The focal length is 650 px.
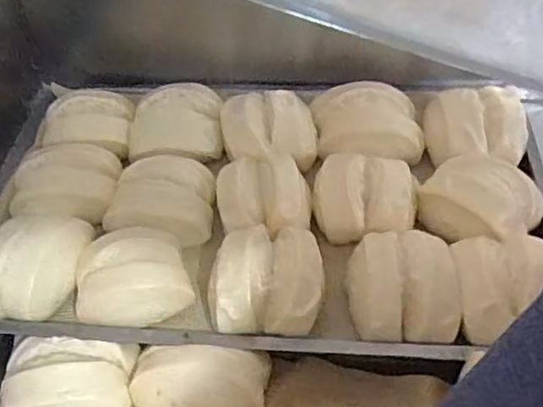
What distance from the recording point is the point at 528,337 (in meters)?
0.354

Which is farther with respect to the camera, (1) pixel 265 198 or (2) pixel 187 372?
(1) pixel 265 198

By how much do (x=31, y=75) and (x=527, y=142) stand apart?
2.044 feet

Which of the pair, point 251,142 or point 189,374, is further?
point 251,142

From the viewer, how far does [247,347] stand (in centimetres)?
56.4

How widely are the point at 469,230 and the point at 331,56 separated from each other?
0.312 meters

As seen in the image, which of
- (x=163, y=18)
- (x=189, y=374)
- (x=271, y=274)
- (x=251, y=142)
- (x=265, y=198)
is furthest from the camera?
(x=163, y=18)

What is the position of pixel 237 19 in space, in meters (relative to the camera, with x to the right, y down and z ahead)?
(-0.042, -0.228, 0.802)

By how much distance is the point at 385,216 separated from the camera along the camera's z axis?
65.3cm

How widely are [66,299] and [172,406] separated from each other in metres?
0.167

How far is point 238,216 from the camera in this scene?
64.6 cm

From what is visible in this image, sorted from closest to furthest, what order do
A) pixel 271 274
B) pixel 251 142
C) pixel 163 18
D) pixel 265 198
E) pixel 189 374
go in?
1. pixel 189 374
2. pixel 271 274
3. pixel 265 198
4. pixel 251 142
5. pixel 163 18

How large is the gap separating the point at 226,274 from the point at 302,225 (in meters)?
0.103

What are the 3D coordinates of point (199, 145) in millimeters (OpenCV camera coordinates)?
(-84, -68, 757)

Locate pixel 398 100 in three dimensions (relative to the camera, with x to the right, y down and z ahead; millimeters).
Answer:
(146, -119, 748)

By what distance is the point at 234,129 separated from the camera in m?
0.737

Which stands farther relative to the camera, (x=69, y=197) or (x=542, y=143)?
(x=542, y=143)

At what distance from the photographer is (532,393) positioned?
1.122 feet

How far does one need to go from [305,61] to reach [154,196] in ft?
0.968

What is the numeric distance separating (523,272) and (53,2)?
2.026 feet

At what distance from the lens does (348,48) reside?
0.816m

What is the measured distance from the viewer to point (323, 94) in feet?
2.571

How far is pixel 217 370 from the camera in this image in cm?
53.3
